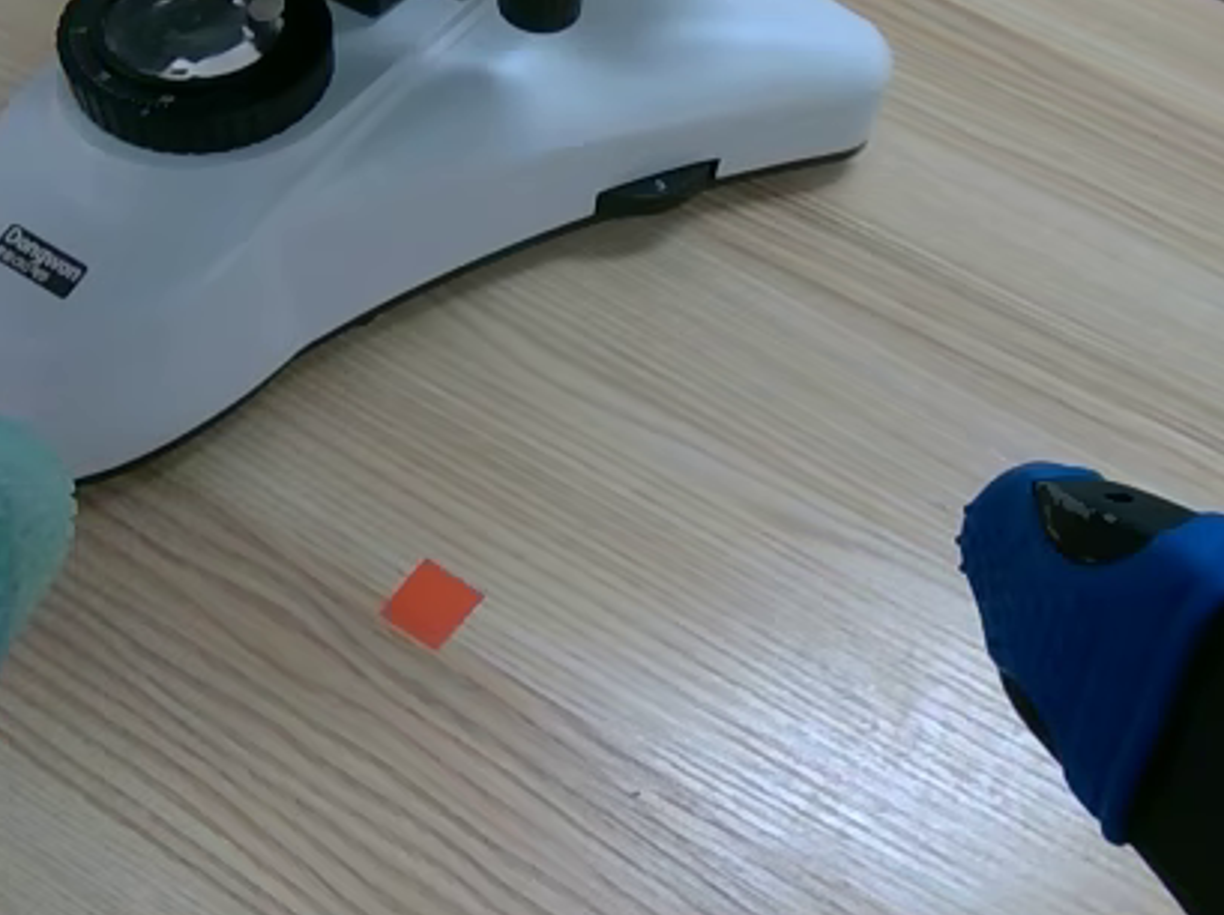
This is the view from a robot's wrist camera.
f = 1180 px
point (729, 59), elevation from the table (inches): 1.9
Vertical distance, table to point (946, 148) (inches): 0.0
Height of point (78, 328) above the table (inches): 2.1
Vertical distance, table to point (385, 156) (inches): 2.4
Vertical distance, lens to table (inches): 10.9
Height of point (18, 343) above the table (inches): 1.9
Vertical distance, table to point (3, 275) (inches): 2.1
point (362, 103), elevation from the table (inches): 2.7
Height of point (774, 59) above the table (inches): 1.8
